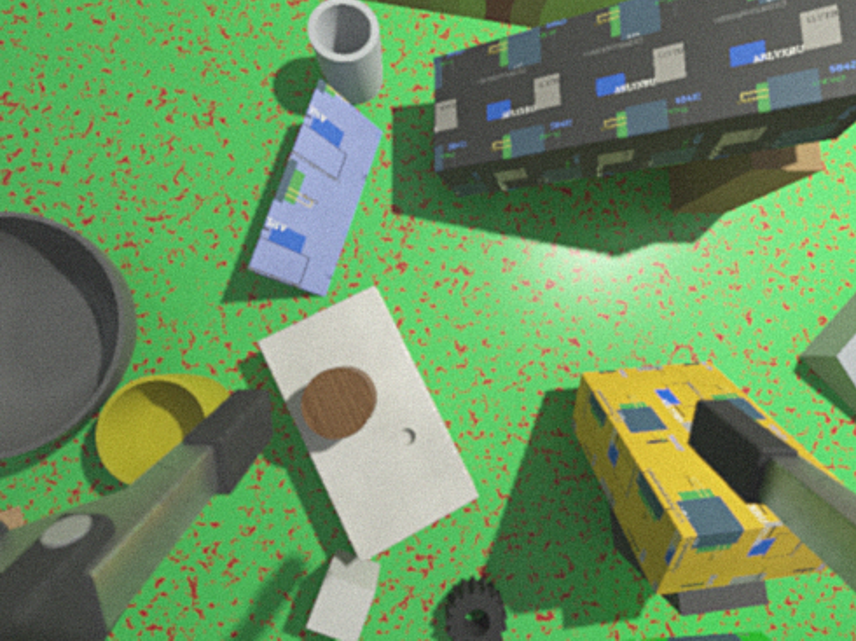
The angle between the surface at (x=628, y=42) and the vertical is 65°.
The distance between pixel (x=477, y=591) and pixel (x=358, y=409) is 14.1 cm.
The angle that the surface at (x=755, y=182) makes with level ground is 90°.
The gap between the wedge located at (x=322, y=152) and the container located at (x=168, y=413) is 7.3 cm.
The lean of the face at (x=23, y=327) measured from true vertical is 90°.
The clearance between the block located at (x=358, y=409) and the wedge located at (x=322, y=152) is 1.4 cm.
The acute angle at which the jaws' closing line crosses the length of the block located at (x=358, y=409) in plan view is 62°.
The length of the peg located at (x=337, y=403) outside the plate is 2.3 cm.
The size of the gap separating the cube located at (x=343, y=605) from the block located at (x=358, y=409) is 1.2 cm.
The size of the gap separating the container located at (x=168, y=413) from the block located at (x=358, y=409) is 3.7 cm.
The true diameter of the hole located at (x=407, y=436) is 1.0 cm.
